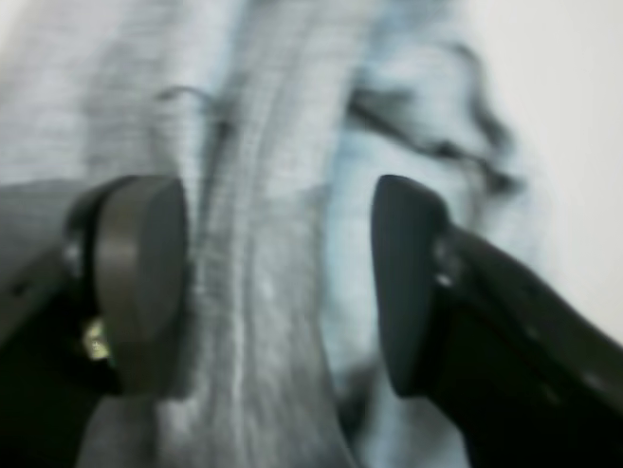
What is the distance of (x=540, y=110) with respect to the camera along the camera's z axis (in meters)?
0.251

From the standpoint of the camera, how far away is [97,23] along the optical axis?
133 mm

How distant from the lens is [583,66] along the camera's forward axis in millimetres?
262

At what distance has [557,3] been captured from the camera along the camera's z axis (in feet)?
0.795

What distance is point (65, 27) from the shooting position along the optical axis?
0.131 meters

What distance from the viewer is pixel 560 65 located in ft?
0.830
